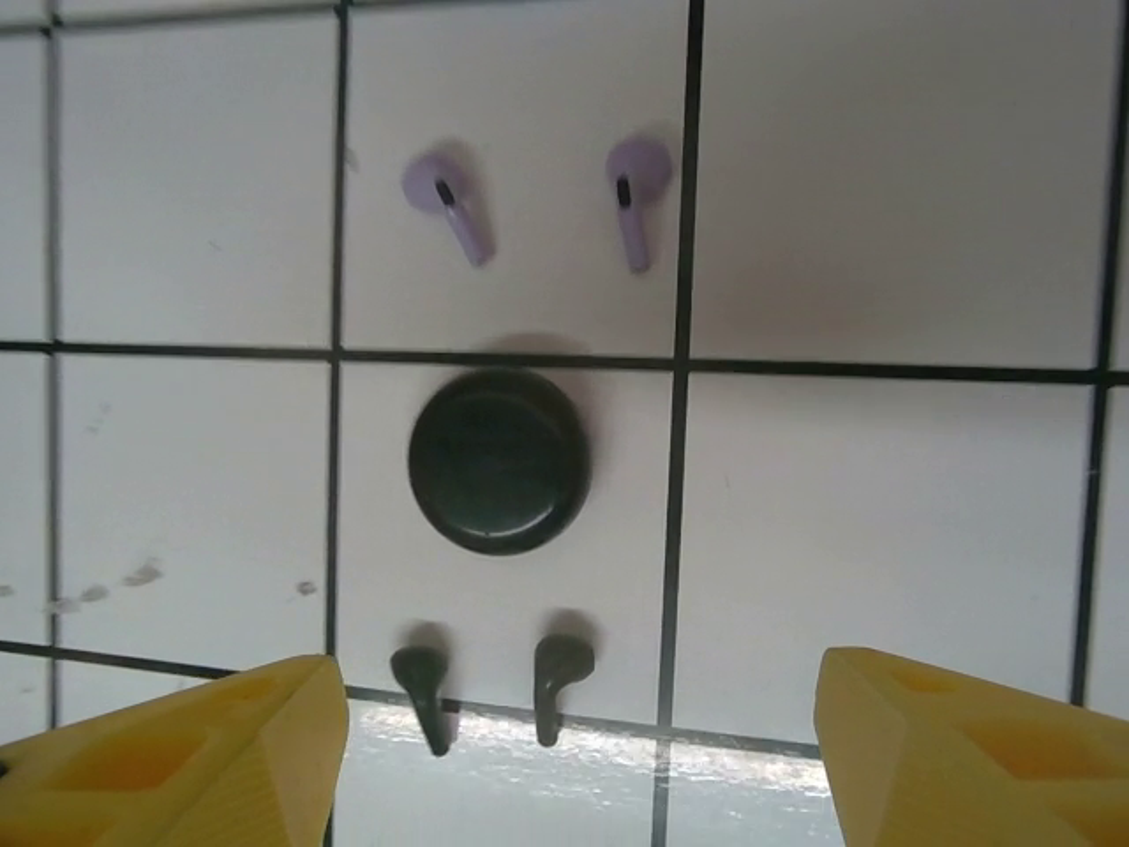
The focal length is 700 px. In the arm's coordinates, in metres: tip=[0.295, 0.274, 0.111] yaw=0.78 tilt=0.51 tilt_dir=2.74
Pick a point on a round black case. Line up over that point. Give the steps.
Round black case: pixel (501, 459)
Spot straight below the gripper: (651, 560)
Gap right in the image ~ -0.036 m
Gap up in the image ~ 0.028 m
Image right, in the arm's axes = (cos(yaw), sin(yaw)) = (cos(0.78), sin(0.78)) = (0.711, 0.703)
Image up, in the arm's axes = (-sin(yaw), cos(yaw)) = (-0.703, 0.711)
Move = gap right * image right + gap up * image up = -0.036 * (0.711, 0.703) + 0.028 * (-0.703, 0.711) = (-0.045, -0.005) m
New position = tip + move = (0.295, 0.274) + (-0.045, -0.005) = (0.250, 0.269) m
Length of the move = sqrt((-0.045)**2 + (-0.005)**2) = 0.045 m
Lined up before moving (within 0.02 m)? 0.045 >= 0.02, so no
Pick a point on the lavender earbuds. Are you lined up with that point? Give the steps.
Lavender earbuds: pixel (445, 205)
Spot straight below the gripper: (651, 560)
Gap right in the image ~ -0.051 m
Gap up in the image ~ 0.096 m
Image right, in the arm's axes = (cos(yaw), sin(yaw)) = (cos(0.78), sin(0.78)) = (0.711, 0.703)
Image up, in the arm's axes = (-sin(yaw), cos(yaw)) = (-0.703, 0.711)
Move = gap right * image right + gap up * image up = -0.051 * (0.711, 0.703) + 0.096 * (-0.703, 0.711) = (-0.104, 0.032) m
New position = tip + move = (0.295, 0.274) + (-0.104, 0.032) = (0.191, 0.306) m
Length of the move = sqrt((-0.104)**2 + 0.032**2) = 0.109 m
Lined up (within 0.02 m)? 0.109 >= 0.02, so no
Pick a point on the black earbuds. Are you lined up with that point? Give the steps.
Black earbuds: pixel (424, 694)
Spot straight below the gripper: (651, 560)
Gap right in the image ~ -0.062 m
Gap up in the image ~ -0.037 m
Image right, in the arm's axes = (cos(yaw), sin(yaw)) = (cos(0.78), sin(0.78)) = (0.711, 0.703)
Image up, in the arm's axes = (-sin(yaw), cos(yaw)) = (-0.703, 0.711)
Move = gap right * image right + gap up * image up = -0.062 * (0.711, 0.703) + (-0.037) * (-0.703, 0.711) = (-0.018, -0.070) m
New position = tip + move = (0.295, 0.274) + (-0.018, -0.070) = (0.277, 0.204) m
Length of the move = sqrt((-0.018)**2 + (-0.070)**2) = 0.072 m
Lined up (within 0.02 m)? 0.072 >= 0.02, so no
